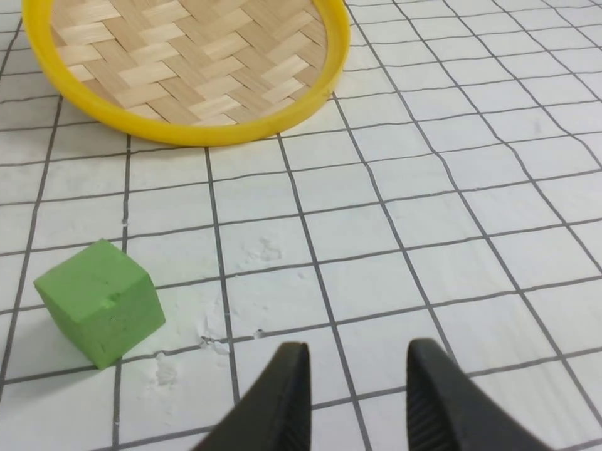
[request] What distance is the spot at x=510, y=196 from the camera at? Reply in plain English.
[reply] Around 33.0 cm.
[request] Give the depth of the spot at x=589, y=222 relative to the camera. Reply in plain English.
[reply] Maybe 31.2 cm.
[request] Now find how far the spot at x=545, y=111 is from the spot at x=510, y=196. Reply in plain English.
[reply] Around 10.7 cm.
[request] Is the spot at x=253, y=130 nearer to the point the photo was taken from than the spot at x=25, y=389?
[reply] no
